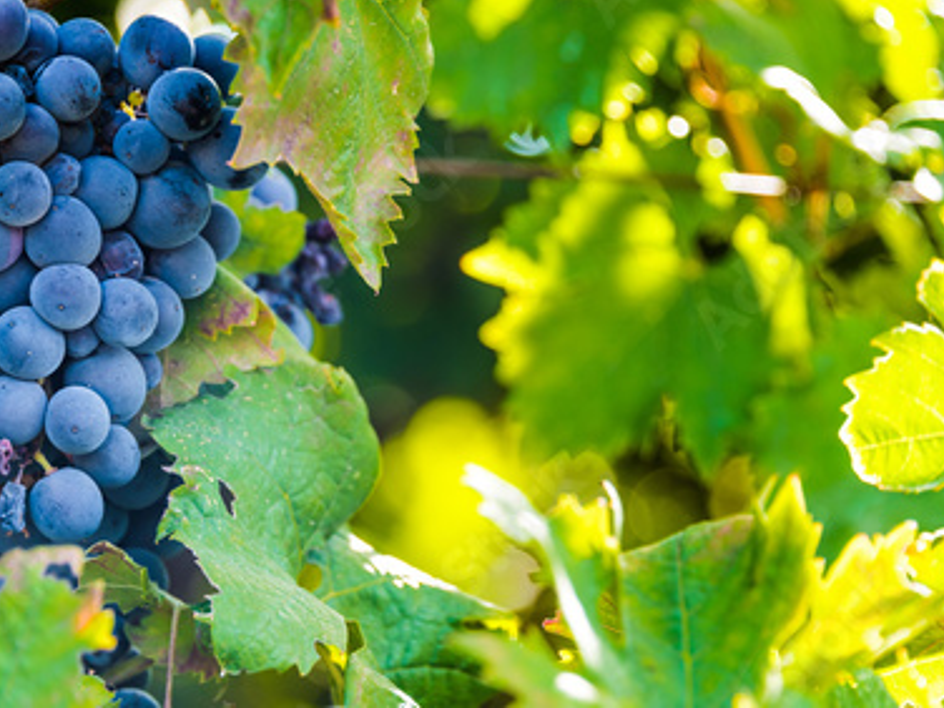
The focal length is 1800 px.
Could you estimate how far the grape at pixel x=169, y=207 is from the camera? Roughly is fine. Depth: 39cm.
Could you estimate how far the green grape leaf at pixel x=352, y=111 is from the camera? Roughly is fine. Depth: 39cm.
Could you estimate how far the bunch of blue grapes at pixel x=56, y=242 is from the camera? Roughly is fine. Depth: 38cm.
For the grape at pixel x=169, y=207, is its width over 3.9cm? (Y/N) N
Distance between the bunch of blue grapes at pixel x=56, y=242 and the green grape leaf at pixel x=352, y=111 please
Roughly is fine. About 7cm, straight-line.
